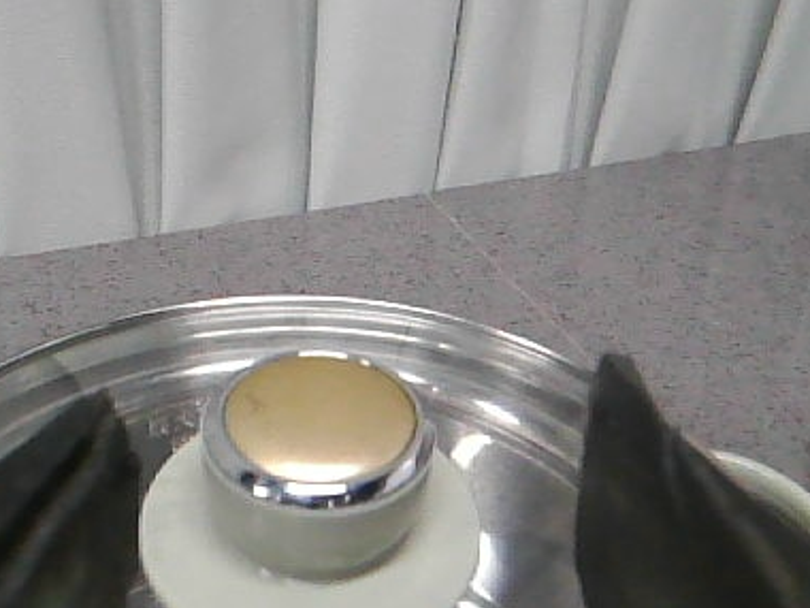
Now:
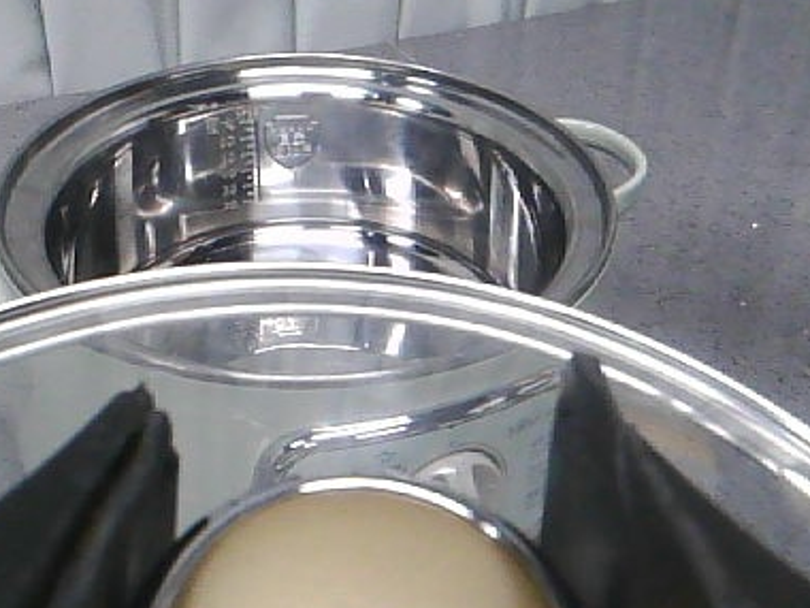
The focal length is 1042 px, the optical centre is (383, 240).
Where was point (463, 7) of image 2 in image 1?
[517, 152]
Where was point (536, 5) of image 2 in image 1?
[604, 151]
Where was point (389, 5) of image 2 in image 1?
[426, 150]
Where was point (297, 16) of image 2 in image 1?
[313, 161]
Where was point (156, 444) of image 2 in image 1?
on the gripper
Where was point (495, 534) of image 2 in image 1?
moved
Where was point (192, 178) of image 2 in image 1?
hidden
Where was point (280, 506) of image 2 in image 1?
moved
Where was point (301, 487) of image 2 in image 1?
moved
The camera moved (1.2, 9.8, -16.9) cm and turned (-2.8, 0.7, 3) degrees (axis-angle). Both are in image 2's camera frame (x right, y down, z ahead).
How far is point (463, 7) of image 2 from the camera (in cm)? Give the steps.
Match in image 1: (517, 152)
Lens distortion: small
Without the rotation = (517, 152) rotated by (2.8, -0.7, -3) degrees = (499, 94)
Shift in y = 94 - 7 = 87 px
Pixels from centre = 94 - 240 = -146 px
Depth = (focal length * move down - pixels from centre * move ahead) / shift = (1042 * 9.8 - (-146) * (-16.9)) / 87 = (10211.6 - 2467.4) / 87 = 7744.2 / 87 = 89.0 cm
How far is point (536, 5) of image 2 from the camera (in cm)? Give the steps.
Match in image 1: (604, 151)
Lens distortion: small
Without the rotation = (604, 151) rotated by (2.8, -0.7, -3) degrees = (586, 89)
Shift in y = 89 - 5 = 84 px
Pixels from centre = 89 - 240 = -151 px
Depth = (focal length * move down - pixels from centre * move ahead) / shift = (1042 * 9.8 - (-151) * (-16.9)) / 84 = (10211.6 - 2551.9) / 84 = 7659.7 / 84 = 91.2 cm
